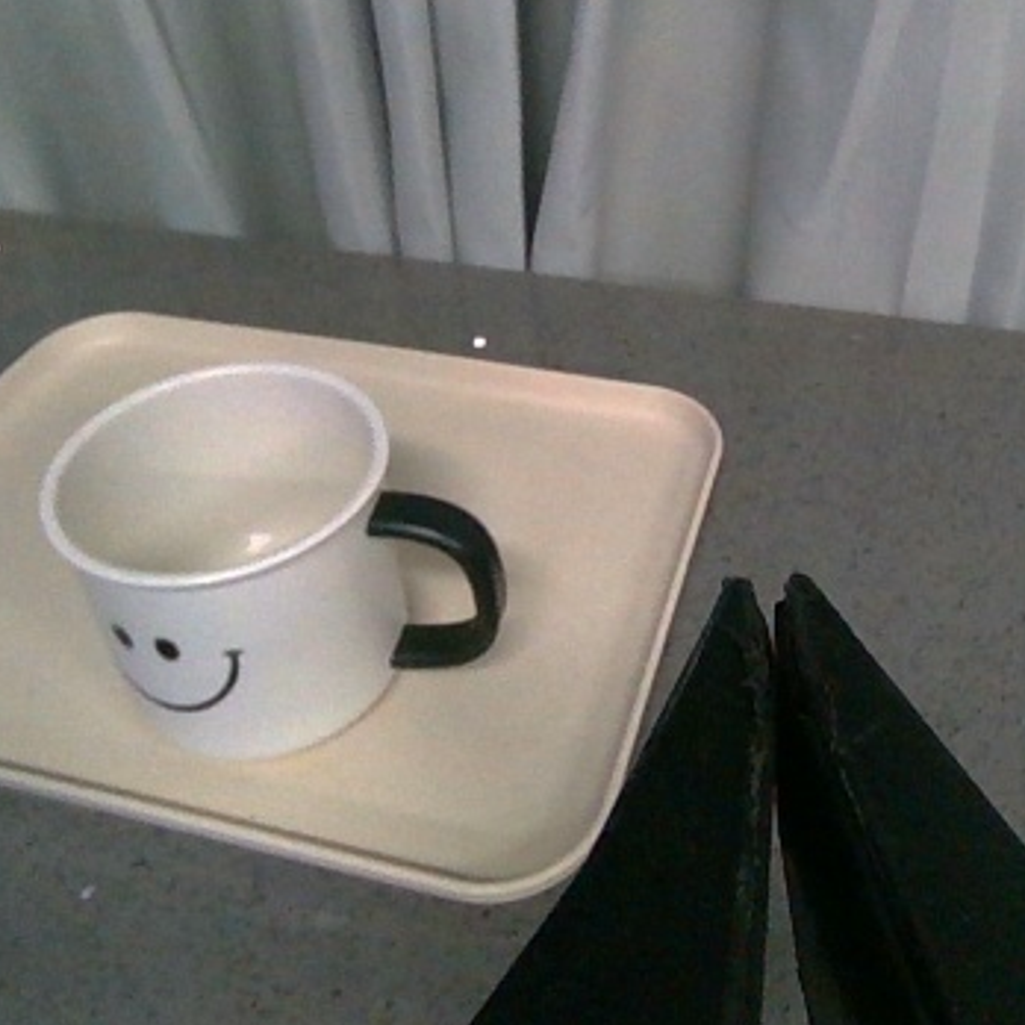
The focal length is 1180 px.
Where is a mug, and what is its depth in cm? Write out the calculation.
Pixel: (225, 525)
Endpoints: (183, 376), (362, 711)
Apparent size = sqrt((362 - 183)^2 + (711 - 376)^2) = 380 px
True size: about 11.6 cm
Distance = focal length * true size / apparent size = 1180 * 11.6 / 380 = 36.0 cm
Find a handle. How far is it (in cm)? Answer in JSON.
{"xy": [422, 519], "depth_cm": 32.8}
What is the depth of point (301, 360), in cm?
52.3
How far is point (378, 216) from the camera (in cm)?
59.3
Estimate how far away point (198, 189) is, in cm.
60.7
